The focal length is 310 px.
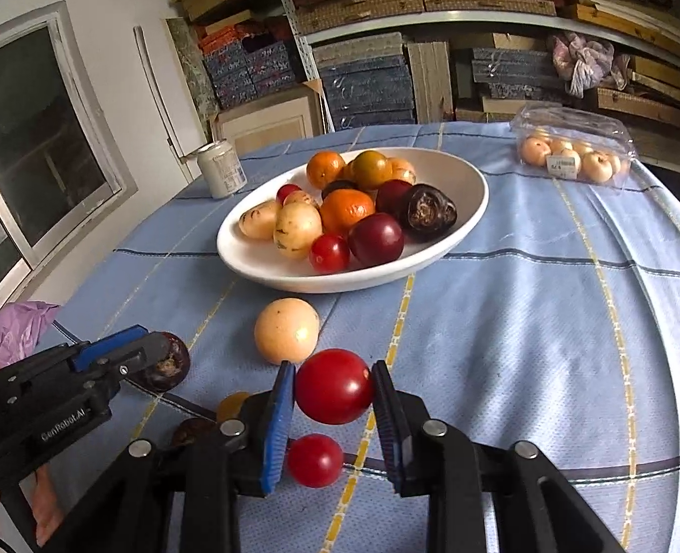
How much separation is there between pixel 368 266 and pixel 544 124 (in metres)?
0.350

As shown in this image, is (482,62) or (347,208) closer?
(347,208)

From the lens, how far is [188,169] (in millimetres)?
1406

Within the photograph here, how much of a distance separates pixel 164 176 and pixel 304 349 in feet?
4.907

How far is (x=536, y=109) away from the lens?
32.4 centimetres

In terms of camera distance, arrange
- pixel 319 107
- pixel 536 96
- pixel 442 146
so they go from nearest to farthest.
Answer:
pixel 442 146
pixel 536 96
pixel 319 107

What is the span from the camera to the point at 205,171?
1.436 ft

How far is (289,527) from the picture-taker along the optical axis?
111 mm

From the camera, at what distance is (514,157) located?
13.96 inches

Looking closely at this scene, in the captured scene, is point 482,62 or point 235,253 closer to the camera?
point 235,253

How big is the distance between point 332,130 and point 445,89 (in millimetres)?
551

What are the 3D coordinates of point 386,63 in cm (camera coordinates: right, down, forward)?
(19.9, -90.0, 105.5)

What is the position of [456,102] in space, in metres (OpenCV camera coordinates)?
(0.506, -0.762, 1.114)

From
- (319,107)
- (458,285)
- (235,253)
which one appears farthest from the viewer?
(319,107)

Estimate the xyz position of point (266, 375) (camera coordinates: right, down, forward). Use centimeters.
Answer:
(-4.7, 6.4, 18.7)

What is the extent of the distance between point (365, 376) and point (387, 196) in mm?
176

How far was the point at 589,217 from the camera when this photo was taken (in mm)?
228

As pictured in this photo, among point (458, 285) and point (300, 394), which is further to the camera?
point (458, 285)

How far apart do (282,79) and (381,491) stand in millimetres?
1603

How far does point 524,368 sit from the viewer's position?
0.475ft

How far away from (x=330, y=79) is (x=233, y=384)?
137.5 cm

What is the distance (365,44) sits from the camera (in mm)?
1025

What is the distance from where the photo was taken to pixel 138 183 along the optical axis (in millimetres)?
1164
